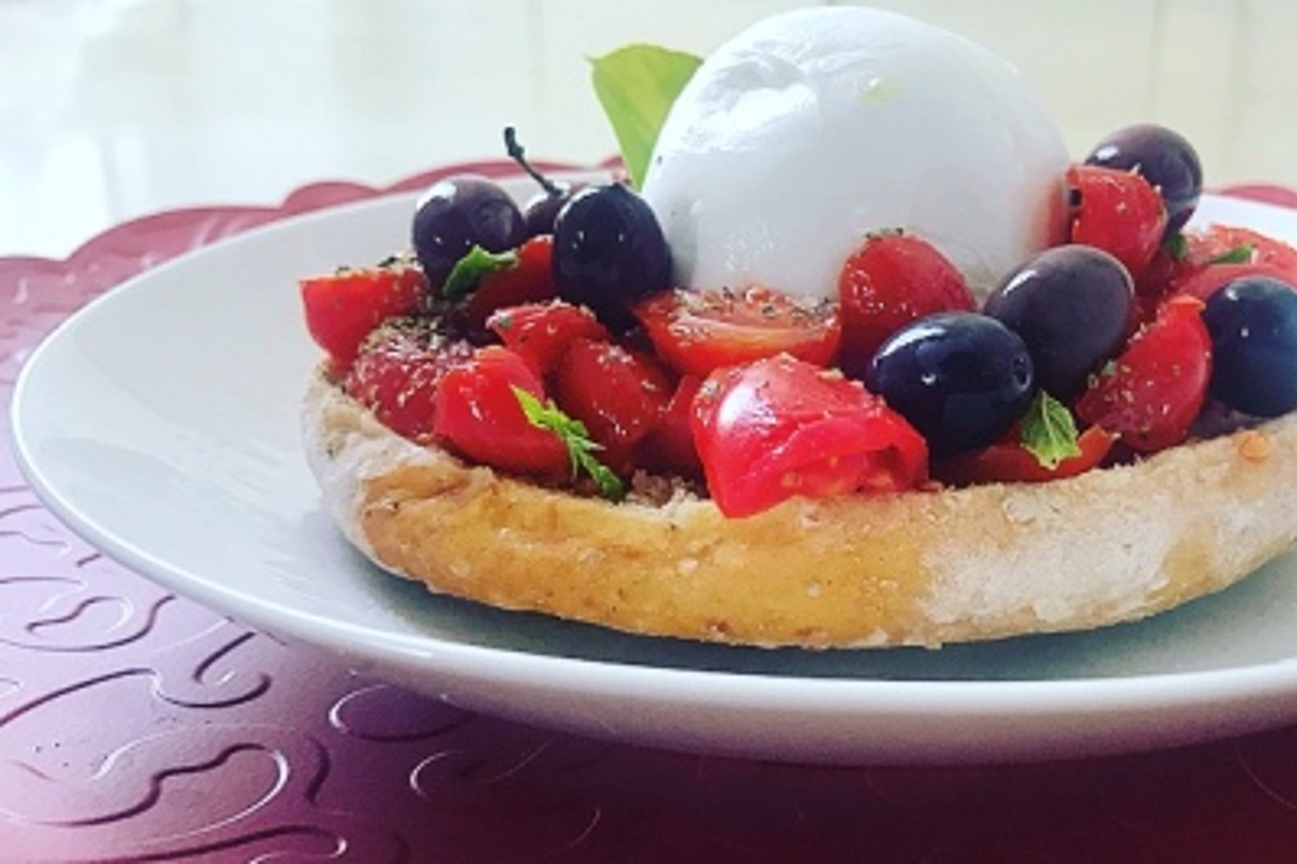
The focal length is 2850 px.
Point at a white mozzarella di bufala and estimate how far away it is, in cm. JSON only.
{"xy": [852, 154], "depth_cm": 35.9}
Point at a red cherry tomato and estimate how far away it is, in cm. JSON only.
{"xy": [800, 438], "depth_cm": 30.4}
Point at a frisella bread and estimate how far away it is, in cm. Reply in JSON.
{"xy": [832, 373], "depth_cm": 31.8}
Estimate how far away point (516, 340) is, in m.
0.34
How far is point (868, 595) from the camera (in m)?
0.31
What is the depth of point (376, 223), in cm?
44.0
